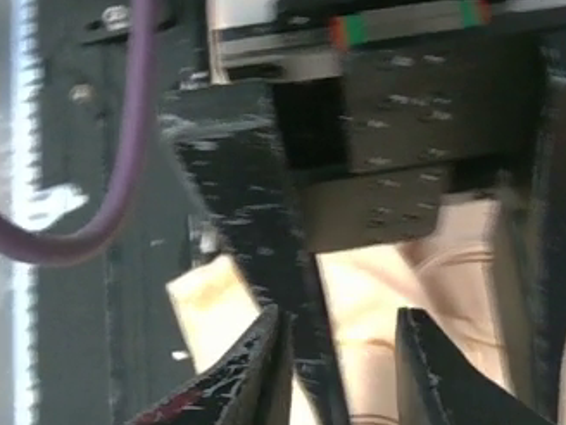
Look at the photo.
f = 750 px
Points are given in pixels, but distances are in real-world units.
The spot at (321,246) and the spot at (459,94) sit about 8 cm from each other.
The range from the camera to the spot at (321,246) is 22 cm.
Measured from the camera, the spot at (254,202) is 15 cm away.
